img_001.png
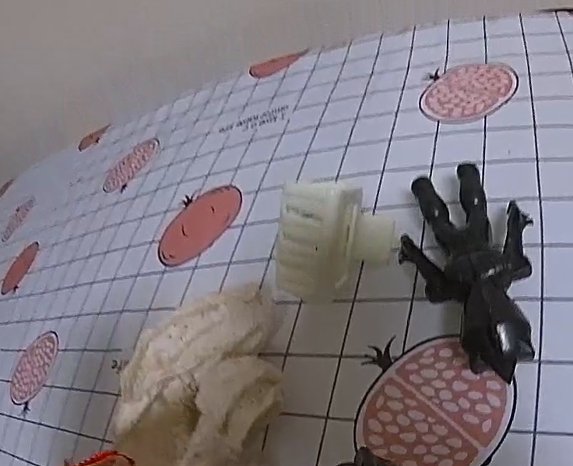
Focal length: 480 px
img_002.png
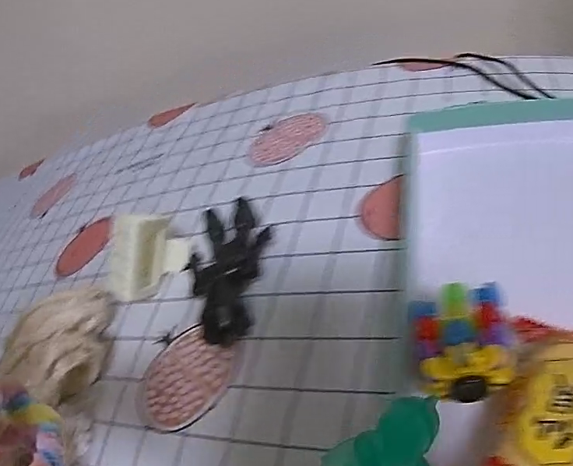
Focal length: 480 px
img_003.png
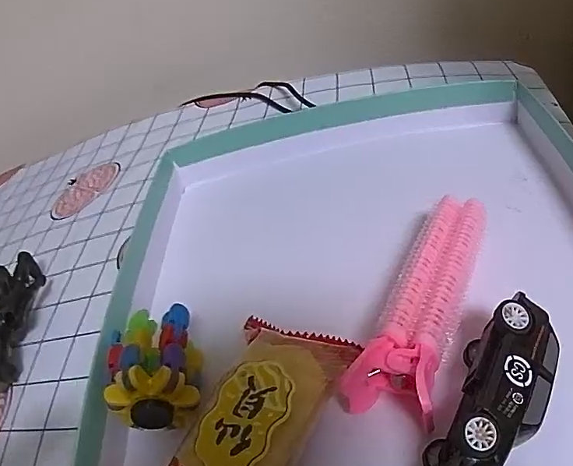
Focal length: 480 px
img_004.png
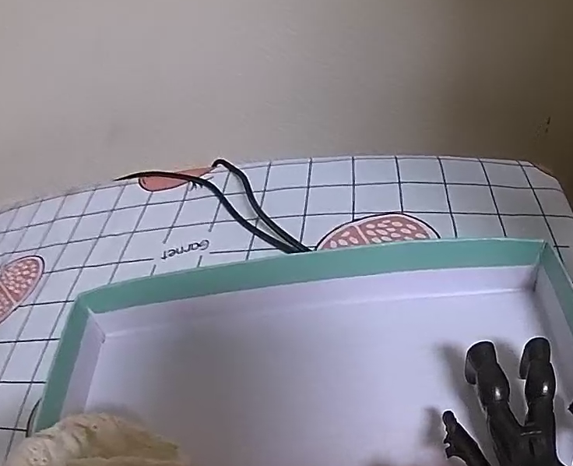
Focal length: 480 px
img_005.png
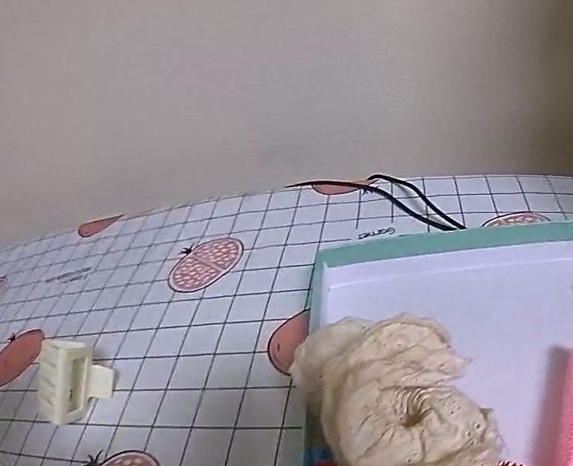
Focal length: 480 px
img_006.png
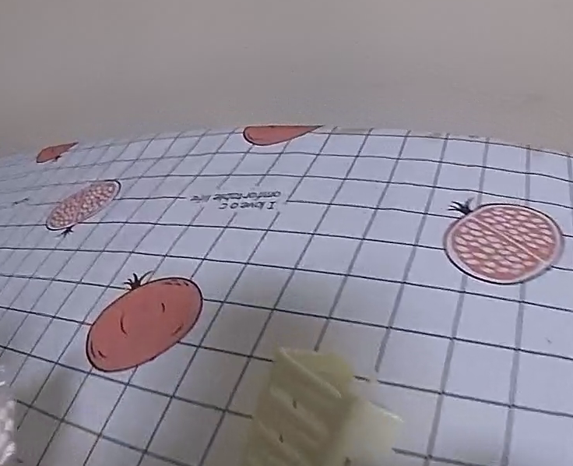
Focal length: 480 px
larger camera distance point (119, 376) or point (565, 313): point (119, 376)
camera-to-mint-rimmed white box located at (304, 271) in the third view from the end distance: 22cm
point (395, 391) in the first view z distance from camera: 18cm
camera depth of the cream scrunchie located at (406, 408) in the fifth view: 19cm
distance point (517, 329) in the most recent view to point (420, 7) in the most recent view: 28cm
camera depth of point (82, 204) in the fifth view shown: 64cm
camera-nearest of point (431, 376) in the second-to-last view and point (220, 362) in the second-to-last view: point (431, 376) in the second-to-last view
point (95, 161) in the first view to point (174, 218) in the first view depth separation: 19cm
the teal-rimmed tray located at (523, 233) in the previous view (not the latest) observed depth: 30cm
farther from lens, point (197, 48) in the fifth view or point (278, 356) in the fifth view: point (197, 48) in the fifth view
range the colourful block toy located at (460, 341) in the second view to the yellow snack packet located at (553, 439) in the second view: 5cm
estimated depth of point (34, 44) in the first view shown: 60cm
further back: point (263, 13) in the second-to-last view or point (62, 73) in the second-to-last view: point (62, 73) in the second-to-last view
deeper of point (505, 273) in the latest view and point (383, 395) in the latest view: point (505, 273) in the latest view
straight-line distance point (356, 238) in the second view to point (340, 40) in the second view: 32cm
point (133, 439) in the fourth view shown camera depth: 16cm
